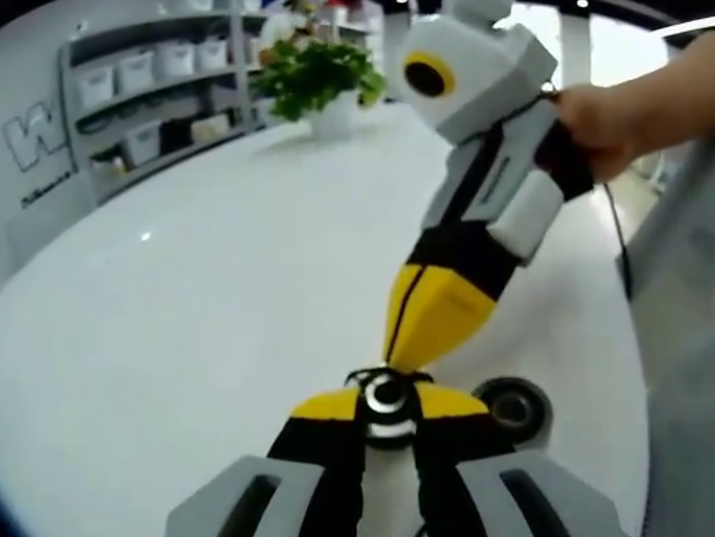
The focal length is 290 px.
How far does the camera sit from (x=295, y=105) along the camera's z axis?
0.675 meters

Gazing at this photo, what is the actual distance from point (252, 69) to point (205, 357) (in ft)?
8.876

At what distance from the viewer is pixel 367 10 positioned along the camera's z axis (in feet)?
9.794

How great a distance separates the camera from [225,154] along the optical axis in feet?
2.725

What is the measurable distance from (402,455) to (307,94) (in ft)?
2.504

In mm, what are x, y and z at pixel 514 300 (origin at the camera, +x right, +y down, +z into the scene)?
(109, 24, 183)

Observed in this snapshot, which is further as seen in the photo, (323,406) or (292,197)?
(292,197)

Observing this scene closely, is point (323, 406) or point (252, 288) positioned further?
point (252, 288)

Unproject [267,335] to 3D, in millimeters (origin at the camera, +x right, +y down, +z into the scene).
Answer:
(-61, 45, 188)

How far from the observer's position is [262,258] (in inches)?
10.63

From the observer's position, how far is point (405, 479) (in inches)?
4.08

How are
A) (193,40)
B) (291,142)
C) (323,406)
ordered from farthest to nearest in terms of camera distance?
(193,40) > (291,142) > (323,406)

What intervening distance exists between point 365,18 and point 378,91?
3.806m

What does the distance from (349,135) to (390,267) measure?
63.5 centimetres

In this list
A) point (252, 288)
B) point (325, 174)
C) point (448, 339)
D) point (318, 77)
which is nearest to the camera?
point (448, 339)

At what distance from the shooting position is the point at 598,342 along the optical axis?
0.448ft

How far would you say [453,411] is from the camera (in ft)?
0.280

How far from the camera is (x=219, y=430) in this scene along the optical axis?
0.130 m

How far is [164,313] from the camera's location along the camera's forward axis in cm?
21.7

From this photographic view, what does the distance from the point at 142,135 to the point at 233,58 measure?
36.84 inches

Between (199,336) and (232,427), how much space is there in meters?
0.084

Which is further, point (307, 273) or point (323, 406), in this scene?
point (307, 273)

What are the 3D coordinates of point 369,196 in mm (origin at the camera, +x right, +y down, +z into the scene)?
(15, -91, 361)
